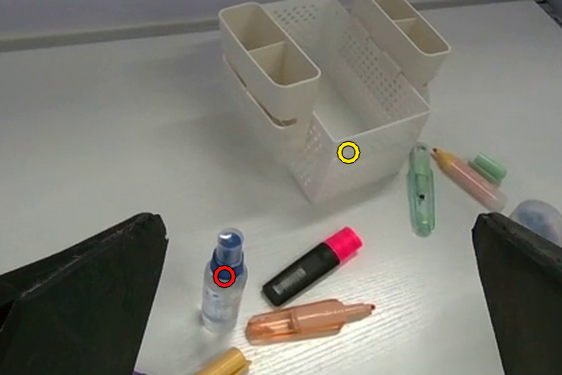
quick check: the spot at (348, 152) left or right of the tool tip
right
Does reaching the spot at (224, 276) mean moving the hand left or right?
left
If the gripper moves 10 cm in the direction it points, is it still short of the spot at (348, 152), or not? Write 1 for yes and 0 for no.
1
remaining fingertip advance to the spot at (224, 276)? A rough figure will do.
9 cm
